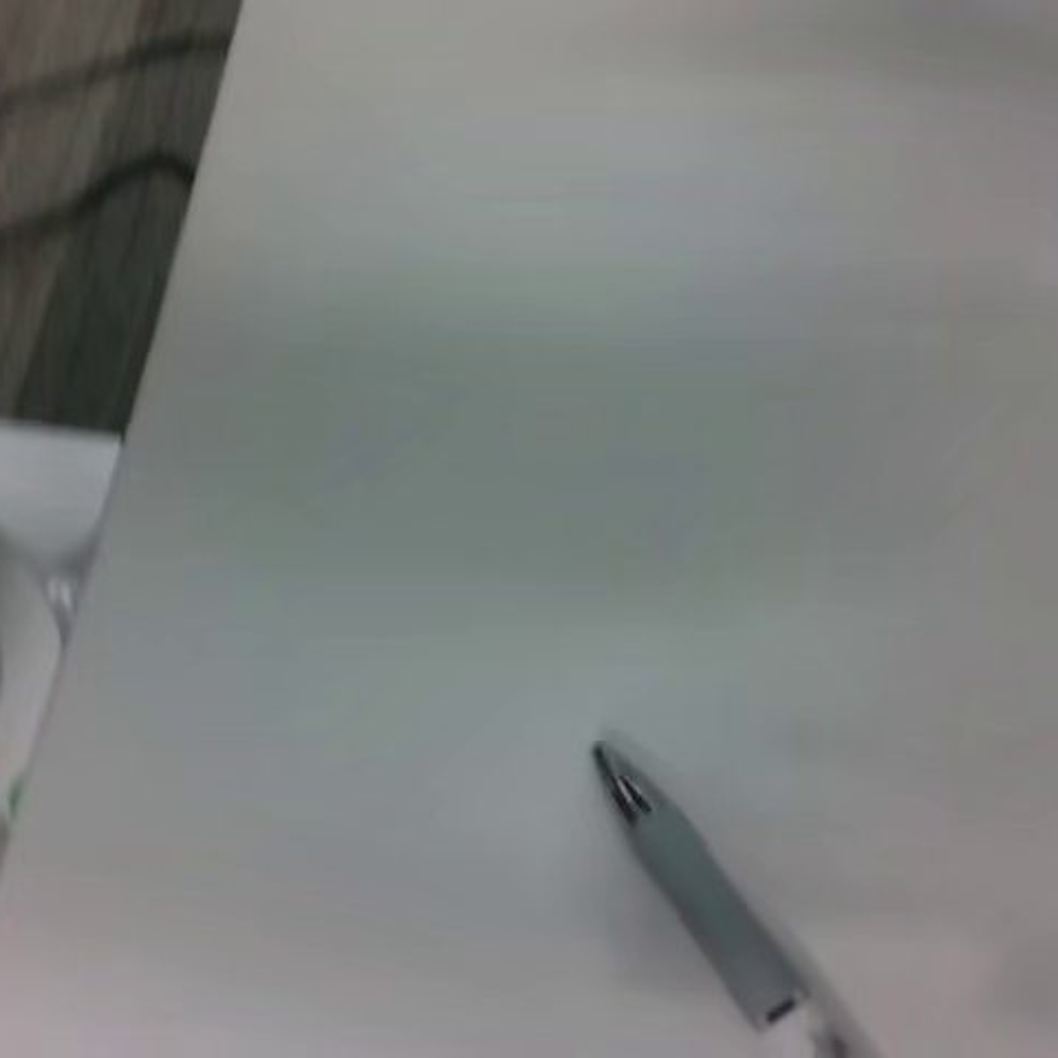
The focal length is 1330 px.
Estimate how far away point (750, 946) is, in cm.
23.1
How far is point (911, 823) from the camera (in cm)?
24.1
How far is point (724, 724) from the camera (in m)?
0.251
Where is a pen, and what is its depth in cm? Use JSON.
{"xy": [765, 986], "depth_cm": 22.8}
